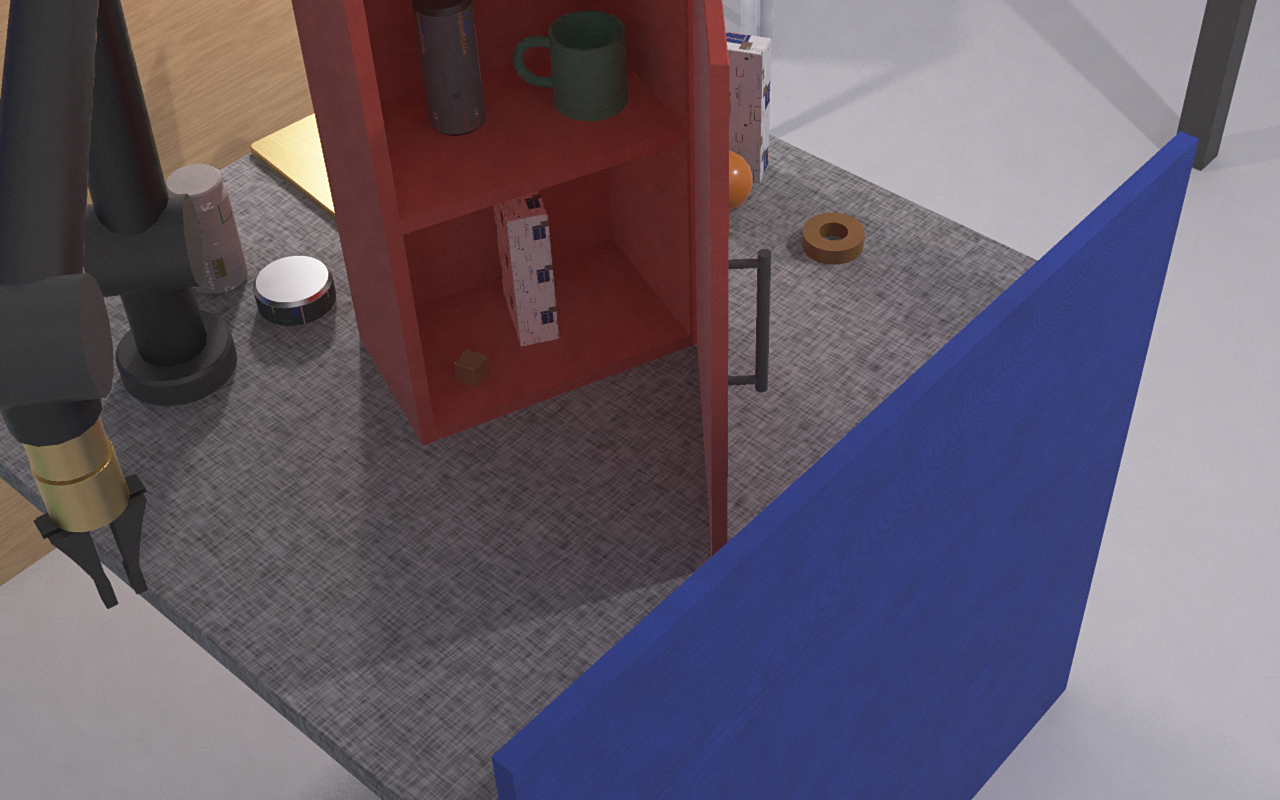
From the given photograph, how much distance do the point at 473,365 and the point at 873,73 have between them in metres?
1.842

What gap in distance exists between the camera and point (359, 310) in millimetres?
1716

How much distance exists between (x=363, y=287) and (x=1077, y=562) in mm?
910

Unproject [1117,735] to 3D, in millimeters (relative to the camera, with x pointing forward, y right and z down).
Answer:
(2176, 622, 437)

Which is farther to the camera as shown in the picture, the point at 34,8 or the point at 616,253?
the point at 616,253

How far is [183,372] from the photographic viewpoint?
168.9cm

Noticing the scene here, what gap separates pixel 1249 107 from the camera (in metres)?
3.169

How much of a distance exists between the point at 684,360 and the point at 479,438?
0.231m

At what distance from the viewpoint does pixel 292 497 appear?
63.31 inches

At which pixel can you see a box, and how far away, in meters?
(527, 267), 1.659 meters

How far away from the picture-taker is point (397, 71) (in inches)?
62.45

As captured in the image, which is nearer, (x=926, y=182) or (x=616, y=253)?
(x=616, y=253)

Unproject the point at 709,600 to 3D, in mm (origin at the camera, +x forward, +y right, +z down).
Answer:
(1238, 52, 149)

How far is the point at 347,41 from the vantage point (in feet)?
4.400

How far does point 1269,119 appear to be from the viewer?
3140 millimetres

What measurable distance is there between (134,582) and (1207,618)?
1.526m

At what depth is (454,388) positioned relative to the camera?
168.7 cm

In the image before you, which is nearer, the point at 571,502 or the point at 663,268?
the point at 571,502
